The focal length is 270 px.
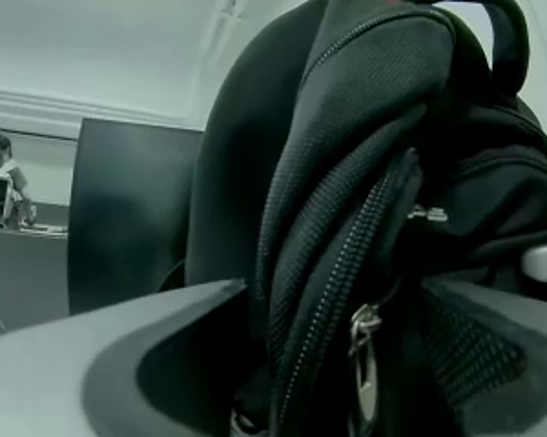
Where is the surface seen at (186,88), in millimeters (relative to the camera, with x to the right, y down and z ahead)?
(-1021, -1407, 2858)

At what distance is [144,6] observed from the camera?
225.6cm

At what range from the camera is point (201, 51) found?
2.534 meters

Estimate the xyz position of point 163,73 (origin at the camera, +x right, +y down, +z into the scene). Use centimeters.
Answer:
(-127.9, -152.1, 273.3)

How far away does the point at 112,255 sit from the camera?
0.447 meters

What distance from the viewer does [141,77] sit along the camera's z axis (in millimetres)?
2656

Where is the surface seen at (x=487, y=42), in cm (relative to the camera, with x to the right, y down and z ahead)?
(52.5, -42.0, 45.4)

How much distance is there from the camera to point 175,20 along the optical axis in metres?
2.438

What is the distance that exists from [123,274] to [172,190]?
16.1 cm

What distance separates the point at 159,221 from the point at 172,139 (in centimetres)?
14.2

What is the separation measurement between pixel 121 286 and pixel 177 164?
0.736ft

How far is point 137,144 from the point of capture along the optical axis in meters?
0.451

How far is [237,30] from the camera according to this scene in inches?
88.83

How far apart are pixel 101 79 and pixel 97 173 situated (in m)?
2.882

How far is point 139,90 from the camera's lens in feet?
8.743

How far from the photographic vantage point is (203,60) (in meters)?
2.704
